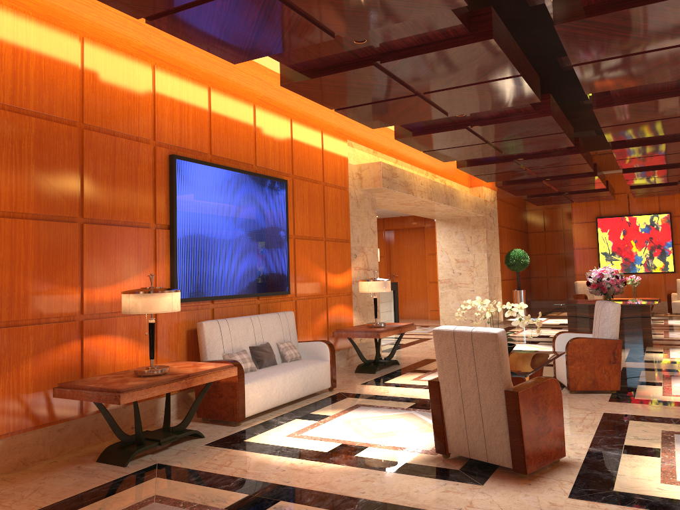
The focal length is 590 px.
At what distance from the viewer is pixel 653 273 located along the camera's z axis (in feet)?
55.9

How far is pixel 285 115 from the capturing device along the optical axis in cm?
770

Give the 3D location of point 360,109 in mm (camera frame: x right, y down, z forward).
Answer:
(246, -1430, 6924)

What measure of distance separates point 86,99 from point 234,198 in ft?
6.52

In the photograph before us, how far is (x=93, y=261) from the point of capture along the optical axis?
4.95 meters

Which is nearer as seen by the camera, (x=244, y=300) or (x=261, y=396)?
(x=261, y=396)

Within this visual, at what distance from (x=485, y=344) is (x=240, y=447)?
2.17 metres

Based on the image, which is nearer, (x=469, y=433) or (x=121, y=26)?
(x=469, y=433)

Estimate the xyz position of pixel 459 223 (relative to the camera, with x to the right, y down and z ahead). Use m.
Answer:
(3.06, -0.21, 15.13)

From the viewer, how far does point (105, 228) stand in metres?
5.08

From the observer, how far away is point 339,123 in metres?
9.01

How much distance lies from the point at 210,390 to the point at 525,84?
4428 millimetres

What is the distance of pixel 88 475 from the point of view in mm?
4135

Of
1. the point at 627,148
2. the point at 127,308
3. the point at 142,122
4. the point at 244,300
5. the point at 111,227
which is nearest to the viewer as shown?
the point at 127,308

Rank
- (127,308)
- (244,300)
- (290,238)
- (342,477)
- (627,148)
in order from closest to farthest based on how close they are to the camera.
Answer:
(342,477) < (127,308) < (244,300) < (290,238) < (627,148)

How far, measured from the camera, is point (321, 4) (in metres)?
4.21

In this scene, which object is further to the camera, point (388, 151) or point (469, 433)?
point (388, 151)

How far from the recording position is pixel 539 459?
12.6ft

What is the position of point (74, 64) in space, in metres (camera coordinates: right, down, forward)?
(-2.22, -1.39, 4.91)

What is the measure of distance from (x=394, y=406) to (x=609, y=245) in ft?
45.8

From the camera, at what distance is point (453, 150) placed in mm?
9389

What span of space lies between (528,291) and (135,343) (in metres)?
17.5

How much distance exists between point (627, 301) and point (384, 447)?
741cm
